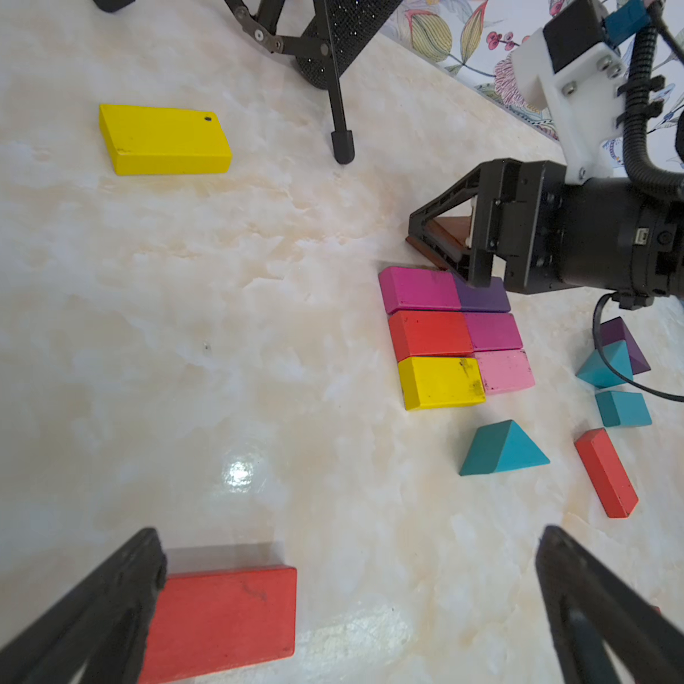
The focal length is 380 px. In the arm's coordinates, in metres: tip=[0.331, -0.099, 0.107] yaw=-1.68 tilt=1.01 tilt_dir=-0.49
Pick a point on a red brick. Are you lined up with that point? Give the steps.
Red brick: pixel (225, 617)
Going straight down, the gripper lands at: (241, 540)
Gap right in the image ≈ -0.006 m
Gap up in the image ≈ -0.025 m
Image right, in the arm's axes = (cos(yaw), sin(yaw)) = (cos(-1.68), sin(-1.68)) = (-0.109, -0.994)
Image up, in the arm's axes = (-sin(yaw), cos(yaw)) = (0.994, -0.109)
Move = gap right × image right + gap up × image up = -0.006 × (-0.109, -0.994) + (-0.025) × (0.994, -0.109) = (-0.024, 0.009) m
New position = tip + move = (0.331, -0.099) + (-0.024, 0.009) = (0.307, -0.090) m
Length of the move = √((-0.024)² + 0.009²) = 0.026 m
Lined up (within 0.02 m)? 0.026 ≥ 0.02, so no
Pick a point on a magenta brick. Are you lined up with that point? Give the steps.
Magenta brick: pixel (419, 289)
Going straight down, the gripper lands at: (241, 540)
Gap right in the image ≈ 0.102 m
Gap up in the image ≈ 0.144 m
Image right, in the arm's axes = (cos(yaw), sin(yaw)) = (cos(-1.68), sin(-1.68)) = (-0.109, -0.994)
Image up, in the arm's axes = (-sin(yaw), cos(yaw)) = (0.994, -0.109)
Move = gap right × image right + gap up × image up = 0.102 × (-0.109, -0.994) + 0.144 × (0.994, -0.109) = (0.132, -0.117) m
New position = tip + move = (0.331, -0.099) + (0.132, -0.117) = (0.463, -0.216) m
Length of the move = √(0.132² + (-0.117)²) = 0.176 m
Lined up (within 0.02 m)? 0.176 ≥ 0.02, so no
